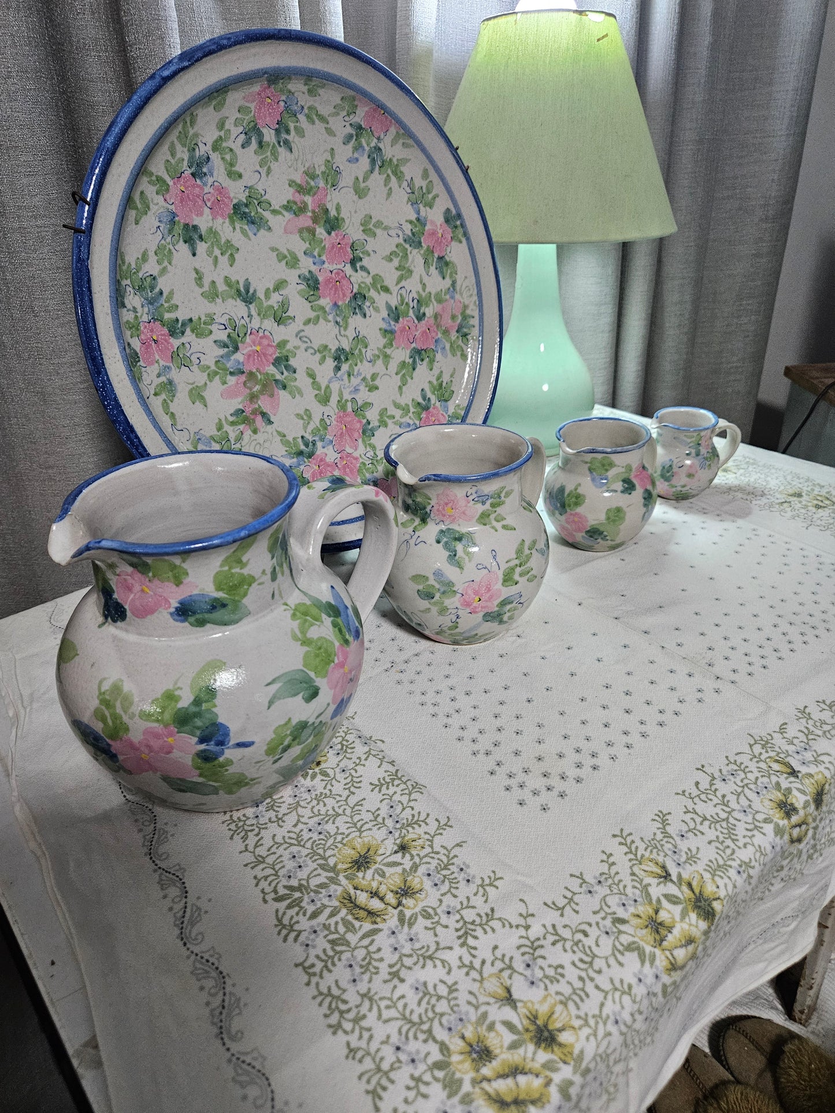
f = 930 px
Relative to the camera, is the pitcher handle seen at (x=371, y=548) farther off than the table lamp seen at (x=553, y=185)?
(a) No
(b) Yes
a
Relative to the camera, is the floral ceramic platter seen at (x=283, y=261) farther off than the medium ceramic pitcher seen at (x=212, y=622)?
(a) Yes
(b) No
a
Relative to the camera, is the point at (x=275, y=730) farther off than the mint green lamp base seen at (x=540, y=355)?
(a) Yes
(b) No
b
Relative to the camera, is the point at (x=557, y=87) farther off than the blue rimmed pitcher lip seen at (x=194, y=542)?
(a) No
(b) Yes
b
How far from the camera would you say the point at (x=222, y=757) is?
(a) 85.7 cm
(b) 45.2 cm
b
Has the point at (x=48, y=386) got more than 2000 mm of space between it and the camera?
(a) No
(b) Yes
a
